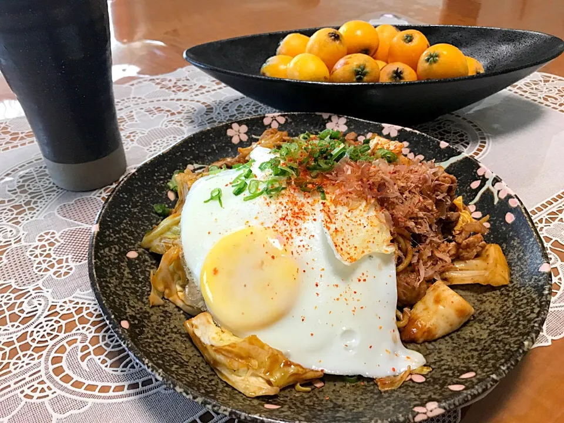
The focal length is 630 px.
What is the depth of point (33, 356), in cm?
30.1
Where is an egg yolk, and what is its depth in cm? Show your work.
Pixel: (249, 279)
Opposite edges: (235, 333), (263, 228)
Size in pixels = sqrt((263 - 235)^2 + (333 - 228)^2) = 109 px
True size ≈ 5.1 cm
Distance = focal length * true size / size in pixels = 630 * 5.1 / 109 = 29.5 cm
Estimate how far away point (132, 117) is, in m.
0.503
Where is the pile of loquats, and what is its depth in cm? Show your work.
Pixel: (366, 56)
Opposite edges: (269, 57), (482, 66)
Size in pixels = sqrt((482 - 269)^2 + (66 - 57)^2) = 213 px
True size ≈ 15.7 cm
Distance = focal length * true size / size in pixels = 630 * 15.7 / 213 = 46.4 cm
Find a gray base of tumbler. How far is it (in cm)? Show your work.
Pixel: (88, 172)
Opposite edges: (51, 178), (126, 165)
Size in pixels = sqrt((126 - 51)^2 + (178 - 165)^2) = 76 px
True size ≈ 4.8 cm
Distance = focal length * true size / size in pixels = 630 * 4.8 / 76 = 39.8 cm
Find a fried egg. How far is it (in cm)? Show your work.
Pixel: (296, 274)
Opposite edges: (187, 196), (423, 363)
Size in pixels = sqrt((423 - 187)^2 + (363 - 196)^2) = 289 px
True size ≈ 13.6 cm
Distance = focal length * true size / size in pixels = 630 * 13.6 / 289 = 29.6 cm
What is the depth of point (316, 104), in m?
0.447
